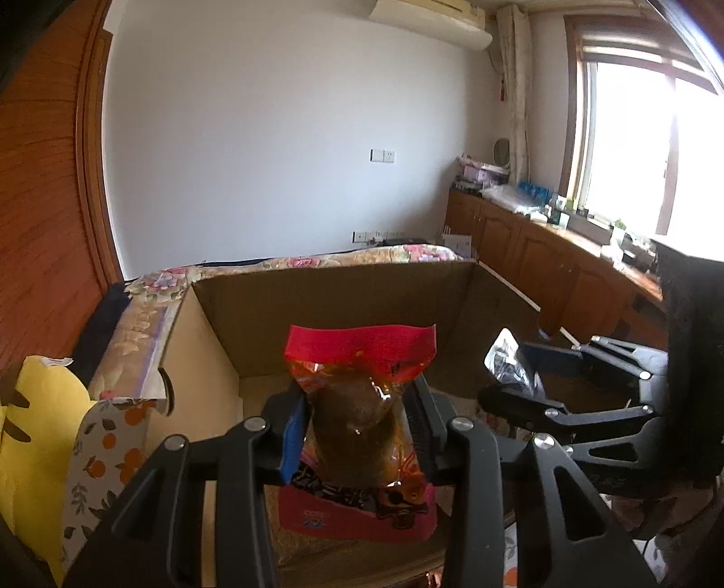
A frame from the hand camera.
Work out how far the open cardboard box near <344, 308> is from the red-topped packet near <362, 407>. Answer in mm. 179
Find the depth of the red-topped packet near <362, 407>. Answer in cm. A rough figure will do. 10
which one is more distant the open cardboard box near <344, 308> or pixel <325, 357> open cardboard box near <344, 308>
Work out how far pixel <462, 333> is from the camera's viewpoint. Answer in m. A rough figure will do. 0.33
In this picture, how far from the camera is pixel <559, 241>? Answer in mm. 1140
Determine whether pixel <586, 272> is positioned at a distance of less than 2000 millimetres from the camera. Yes.
